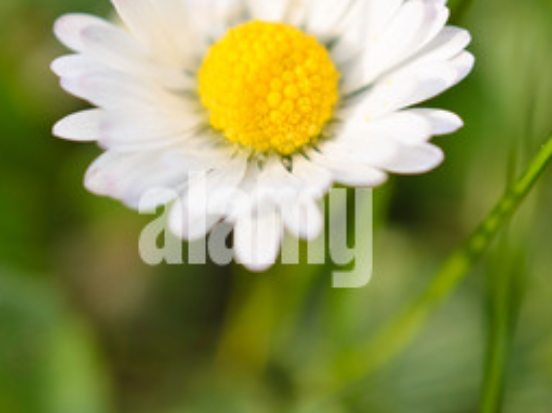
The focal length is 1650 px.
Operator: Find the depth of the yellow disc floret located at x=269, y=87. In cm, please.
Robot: The yellow disc floret located at x=269, y=87 sits about 8.6 cm away.
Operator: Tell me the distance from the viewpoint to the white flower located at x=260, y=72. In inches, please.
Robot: Approximately 3.4 in.
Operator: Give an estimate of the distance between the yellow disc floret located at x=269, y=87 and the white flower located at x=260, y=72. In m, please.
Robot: About 0.001 m apart.
